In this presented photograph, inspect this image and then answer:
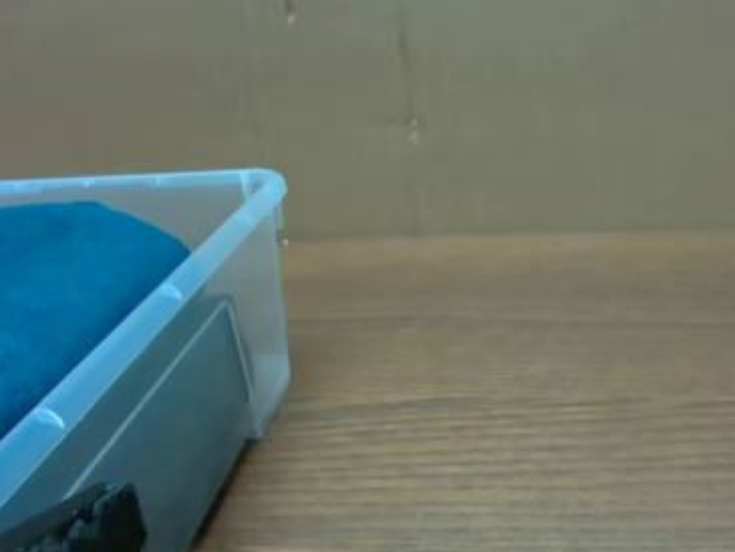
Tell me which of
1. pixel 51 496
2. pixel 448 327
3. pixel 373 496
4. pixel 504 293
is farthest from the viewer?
pixel 504 293

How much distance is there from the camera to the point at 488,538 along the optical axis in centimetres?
30.6

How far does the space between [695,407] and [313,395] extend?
23.7 cm

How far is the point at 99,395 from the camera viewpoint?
9.03 inches

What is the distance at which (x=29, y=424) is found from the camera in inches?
8.15

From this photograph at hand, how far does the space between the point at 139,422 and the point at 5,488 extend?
3.26 inches

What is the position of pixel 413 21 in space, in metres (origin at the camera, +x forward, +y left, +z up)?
(0.569, -0.042, 0.222)

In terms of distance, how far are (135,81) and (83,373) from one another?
0.486 meters

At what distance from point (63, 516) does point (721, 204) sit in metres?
0.614

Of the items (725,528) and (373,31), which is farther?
(373,31)

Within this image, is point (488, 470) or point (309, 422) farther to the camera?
point (309, 422)

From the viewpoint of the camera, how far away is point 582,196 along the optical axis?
59.6 cm

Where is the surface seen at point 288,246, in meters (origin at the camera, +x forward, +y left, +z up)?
(0.659, 0.075, 0.029)

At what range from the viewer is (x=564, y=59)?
552 mm

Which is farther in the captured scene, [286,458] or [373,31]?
[373,31]

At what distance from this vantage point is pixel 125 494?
9.6 cm

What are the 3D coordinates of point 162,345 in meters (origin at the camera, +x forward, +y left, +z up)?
(0.286, 0.085, -0.029)

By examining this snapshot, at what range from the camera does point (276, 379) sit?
428 millimetres

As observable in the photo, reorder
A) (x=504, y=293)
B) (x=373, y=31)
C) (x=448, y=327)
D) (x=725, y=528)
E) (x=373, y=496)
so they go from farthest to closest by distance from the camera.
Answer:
(x=373, y=31) → (x=504, y=293) → (x=448, y=327) → (x=373, y=496) → (x=725, y=528)

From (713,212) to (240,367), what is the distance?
1.483 ft

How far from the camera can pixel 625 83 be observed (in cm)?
54.8

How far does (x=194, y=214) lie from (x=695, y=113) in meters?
0.425

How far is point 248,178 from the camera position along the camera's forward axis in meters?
0.413
